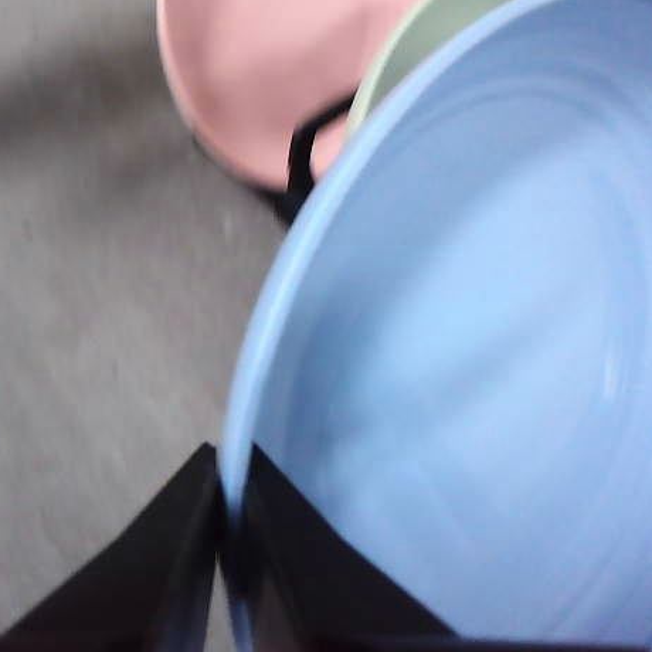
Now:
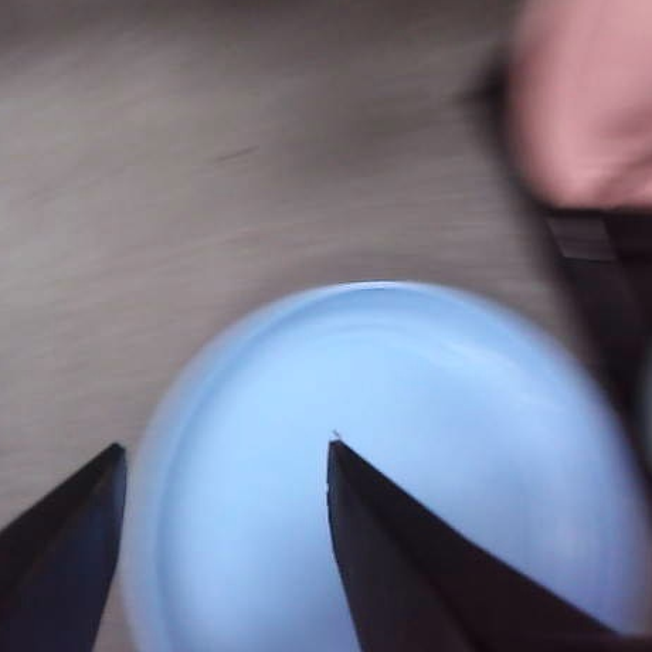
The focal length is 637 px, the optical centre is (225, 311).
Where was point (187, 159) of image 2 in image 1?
[14, 252]
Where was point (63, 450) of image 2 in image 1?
out of view
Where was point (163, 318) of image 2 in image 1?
[25, 368]
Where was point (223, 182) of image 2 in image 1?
[46, 259]
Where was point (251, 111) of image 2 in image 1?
[54, 205]
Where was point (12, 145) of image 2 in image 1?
out of view
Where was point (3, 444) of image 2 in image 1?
out of view
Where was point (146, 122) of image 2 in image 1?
out of view
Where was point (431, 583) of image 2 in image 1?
on the gripper
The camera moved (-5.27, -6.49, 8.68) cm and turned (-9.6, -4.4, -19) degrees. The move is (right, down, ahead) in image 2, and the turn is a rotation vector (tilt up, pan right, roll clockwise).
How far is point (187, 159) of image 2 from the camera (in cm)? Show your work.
Match in image 1: (14, 252)
Lens distortion: small
With the camera's turn undone = (14, 252) rotated by (9.6, 4.4, 19) degrees = (108, 86)
Shift in x = 108 − 187 = -79 px
Pixels from centre = 108 − 225 = -117 px
Depth = (focal length × move right − pixels from centre × move ahead) / shift = (637 × (-5.27) − (-117) × 8.68) / (-79) = (-3356.99 − (-1015.56)) / (-79) = -2341.43 / (-79) = 29.6 cm
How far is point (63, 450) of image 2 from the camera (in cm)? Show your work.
Match in image 1: out of view, so can't triangulate
Depth ≈ 26.1 cm
